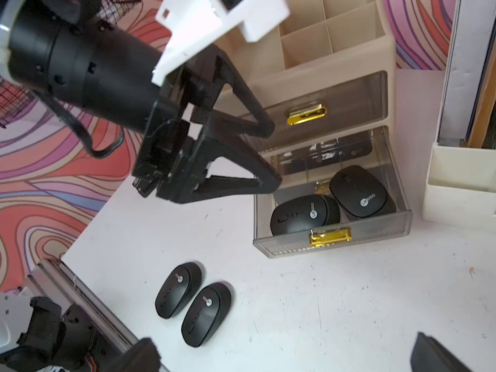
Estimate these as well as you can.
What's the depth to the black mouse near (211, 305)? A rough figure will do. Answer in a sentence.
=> The black mouse near (211, 305) has a depth from the camera of 444 mm.
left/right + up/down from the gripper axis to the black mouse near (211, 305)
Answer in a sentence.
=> To center the black mouse near (211, 305) on the tool axis, the gripper moves 129 mm to the left and 257 mm down.
